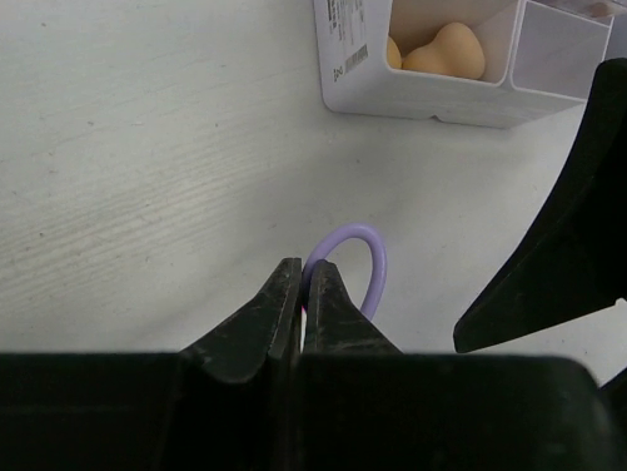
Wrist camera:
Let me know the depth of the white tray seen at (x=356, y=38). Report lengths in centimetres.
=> Around 27.9 centimetres
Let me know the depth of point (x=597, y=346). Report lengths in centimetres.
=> Around 42.2 centimetres
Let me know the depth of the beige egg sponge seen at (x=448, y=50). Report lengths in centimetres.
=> Around 29.5 centimetres
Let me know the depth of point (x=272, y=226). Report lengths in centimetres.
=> Around 29.6 centimetres
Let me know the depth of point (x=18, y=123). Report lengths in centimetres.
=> Around 24.1 centimetres
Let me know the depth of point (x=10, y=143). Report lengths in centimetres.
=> Around 23.8 centimetres
